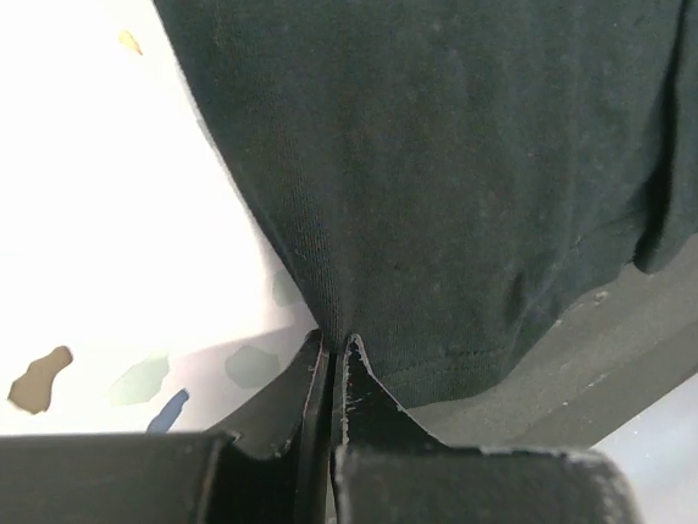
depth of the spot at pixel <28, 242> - 0.10 m
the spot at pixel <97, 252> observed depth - 0.11 m
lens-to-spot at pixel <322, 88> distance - 0.12 m
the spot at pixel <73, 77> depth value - 0.10 m
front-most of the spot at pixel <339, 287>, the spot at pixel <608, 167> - the spot at pixel <339, 287>
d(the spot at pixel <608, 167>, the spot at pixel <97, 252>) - 0.18 m
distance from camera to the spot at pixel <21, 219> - 0.10 m
